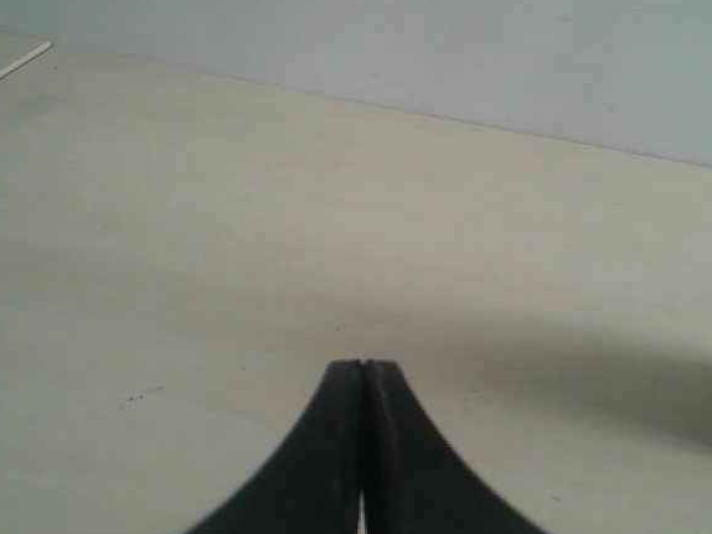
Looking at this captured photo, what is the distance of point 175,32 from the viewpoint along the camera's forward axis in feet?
2.11

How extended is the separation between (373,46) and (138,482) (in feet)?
1.60

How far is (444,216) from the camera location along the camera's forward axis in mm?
504

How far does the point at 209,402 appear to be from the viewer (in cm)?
32.5

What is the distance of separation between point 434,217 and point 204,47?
334 millimetres

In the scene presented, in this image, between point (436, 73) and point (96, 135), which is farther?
point (436, 73)

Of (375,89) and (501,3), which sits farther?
(375,89)

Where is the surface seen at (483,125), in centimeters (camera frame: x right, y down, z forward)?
(13.9, -15.5, 66.3)

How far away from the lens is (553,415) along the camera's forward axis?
1.155ft

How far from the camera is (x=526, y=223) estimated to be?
1.688 ft

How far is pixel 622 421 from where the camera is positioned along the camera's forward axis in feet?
1.17

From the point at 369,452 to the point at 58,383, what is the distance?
27.2 centimetres

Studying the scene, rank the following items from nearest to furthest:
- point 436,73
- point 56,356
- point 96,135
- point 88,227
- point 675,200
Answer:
1. point 56,356
2. point 88,227
3. point 96,135
4. point 675,200
5. point 436,73

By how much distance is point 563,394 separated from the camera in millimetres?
366

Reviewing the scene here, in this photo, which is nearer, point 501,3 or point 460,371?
point 460,371

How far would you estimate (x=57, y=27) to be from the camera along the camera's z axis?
0.66 meters

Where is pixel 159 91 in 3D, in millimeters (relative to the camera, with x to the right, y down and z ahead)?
(-197, -177, 612)

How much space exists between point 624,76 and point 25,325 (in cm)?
58.2

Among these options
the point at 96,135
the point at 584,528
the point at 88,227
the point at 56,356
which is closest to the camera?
the point at 584,528

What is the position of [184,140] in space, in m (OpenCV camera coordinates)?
(-0.152, -0.112, 0.541)

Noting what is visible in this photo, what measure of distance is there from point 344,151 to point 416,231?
132 millimetres

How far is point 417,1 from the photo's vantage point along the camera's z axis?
59.6 centimetres

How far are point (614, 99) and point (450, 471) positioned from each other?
648 mm
